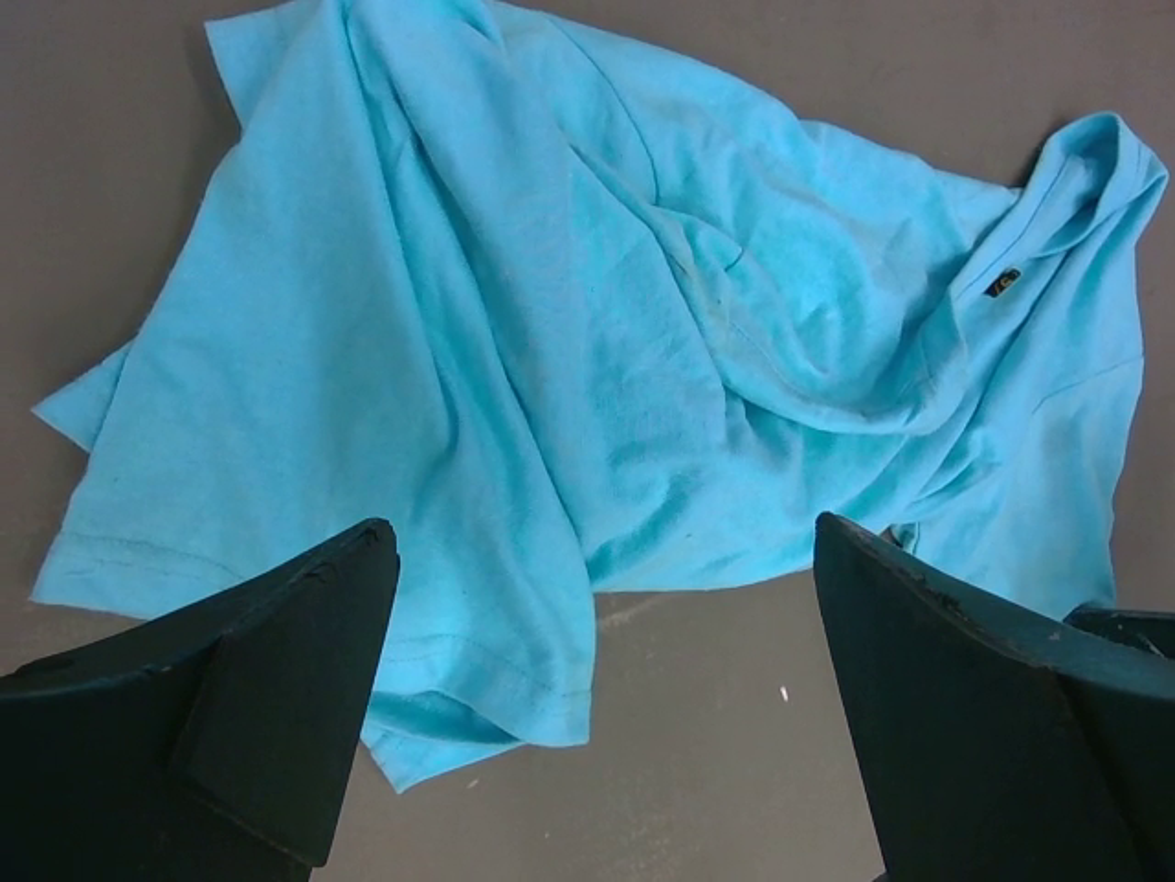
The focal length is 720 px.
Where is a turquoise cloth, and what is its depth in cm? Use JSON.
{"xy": [527, 293], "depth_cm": 20.1}
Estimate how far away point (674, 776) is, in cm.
30.0
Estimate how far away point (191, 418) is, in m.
0.202
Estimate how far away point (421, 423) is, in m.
0.204
